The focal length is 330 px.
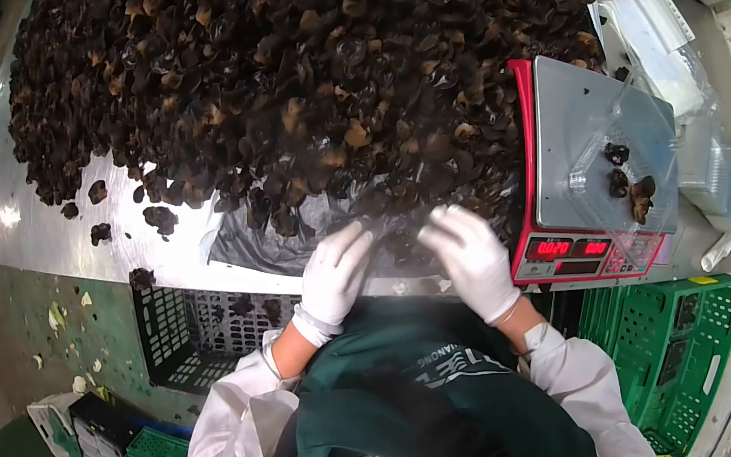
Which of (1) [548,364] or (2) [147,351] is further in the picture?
(2) [147,351]

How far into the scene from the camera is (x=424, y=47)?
355 millimetres

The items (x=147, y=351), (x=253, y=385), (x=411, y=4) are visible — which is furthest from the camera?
(x=147, y=351)

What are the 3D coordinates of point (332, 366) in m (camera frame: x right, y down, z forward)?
(-0.041, 0.157, 0.358)

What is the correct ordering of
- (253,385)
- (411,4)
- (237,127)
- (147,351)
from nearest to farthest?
(411,4) < (253,385) < (237,127) < (147,351)

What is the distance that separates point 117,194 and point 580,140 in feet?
2.309

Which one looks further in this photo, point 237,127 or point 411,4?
point 237,127

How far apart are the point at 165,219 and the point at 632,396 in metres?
0.980

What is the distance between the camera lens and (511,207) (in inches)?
17.31

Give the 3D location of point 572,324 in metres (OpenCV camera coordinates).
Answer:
(0.586, 0.277, 0.787)

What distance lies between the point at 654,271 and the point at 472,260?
44.3 centimetres

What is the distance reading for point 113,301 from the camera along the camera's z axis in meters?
1.245

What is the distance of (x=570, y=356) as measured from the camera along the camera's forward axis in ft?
1.029

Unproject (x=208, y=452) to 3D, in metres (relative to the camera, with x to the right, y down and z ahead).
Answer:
(-0.170, 0.222, 0.253)

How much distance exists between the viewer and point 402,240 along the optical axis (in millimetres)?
449

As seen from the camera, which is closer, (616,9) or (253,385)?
(253,385)

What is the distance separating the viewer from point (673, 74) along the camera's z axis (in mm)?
428

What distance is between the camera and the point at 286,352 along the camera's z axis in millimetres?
389

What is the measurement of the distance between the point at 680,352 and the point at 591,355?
0.731 meters

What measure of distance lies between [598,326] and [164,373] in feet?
3.911

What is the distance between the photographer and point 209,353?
0.954 meters

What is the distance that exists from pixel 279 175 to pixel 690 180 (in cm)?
70.0

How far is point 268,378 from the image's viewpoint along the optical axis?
0.363 meters
